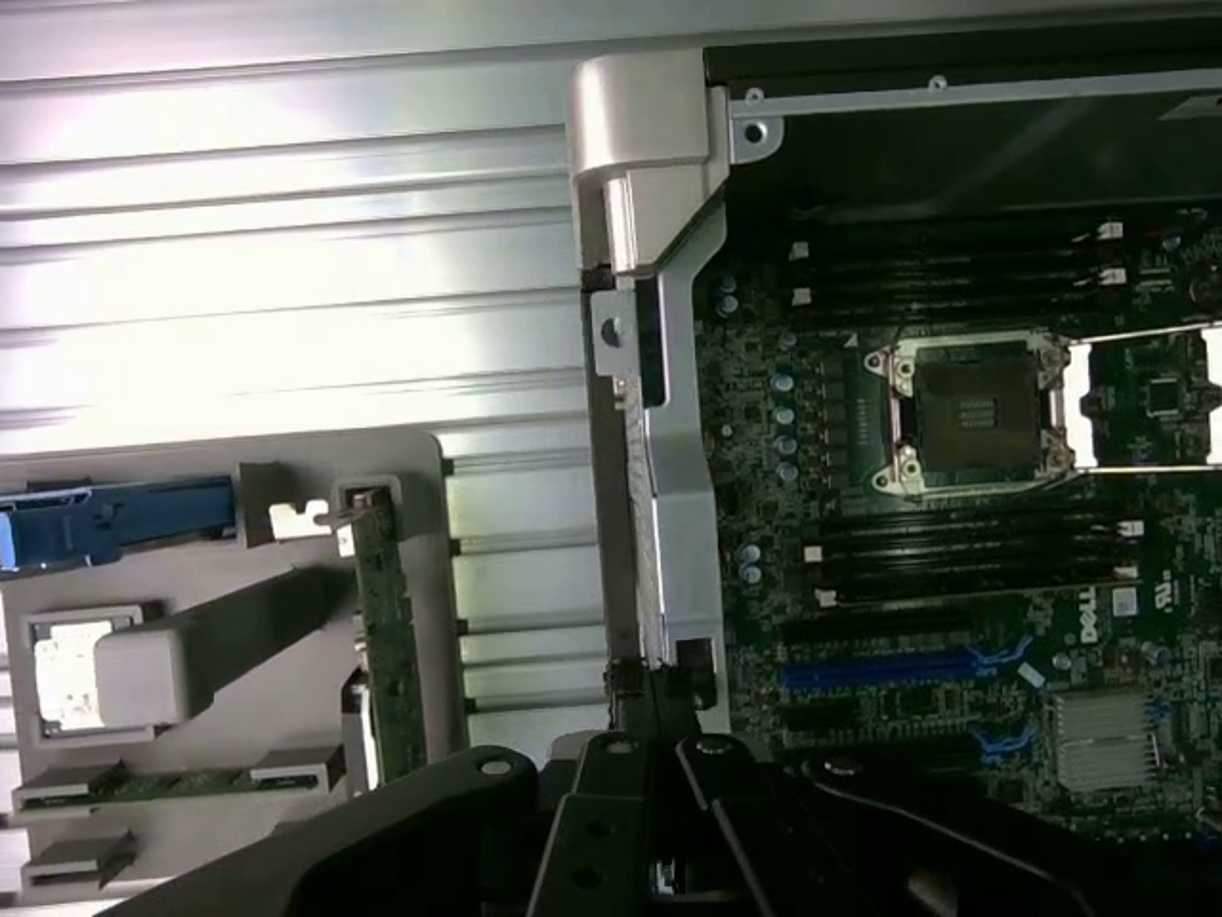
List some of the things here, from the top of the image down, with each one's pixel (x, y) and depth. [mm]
1. open computer case: [905, 352]; 347 mm
2. green circuit board: [969, 493]; 349 mm
3. green circuit board: [384, 602]; 306 mm
4. square silver processor: [62, 642]; 345 mm
5. silver heatsink: [1104, 740]; 347 mm
6. green circuit board: [115, 786]; 349 mm

